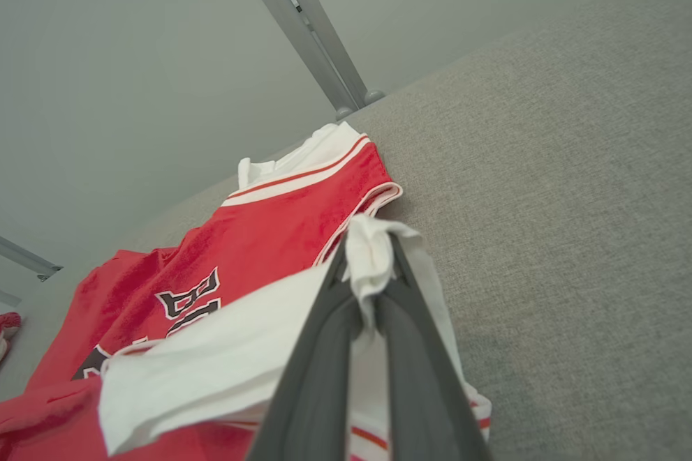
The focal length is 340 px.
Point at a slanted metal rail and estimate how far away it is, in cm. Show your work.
Location: (308, 36)
Edges: (289, 41), (327, 16)
Span in the image = √((327 - 289)² + (41 - 16)²) = 45 px
Real span ≈ 7.7 cm
Depth = focal length · real span / span in the image = 340 · 7.7 / 45 = 58.2 cm
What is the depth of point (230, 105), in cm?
67.2
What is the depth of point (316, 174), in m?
0.291
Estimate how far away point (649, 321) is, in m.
0.135
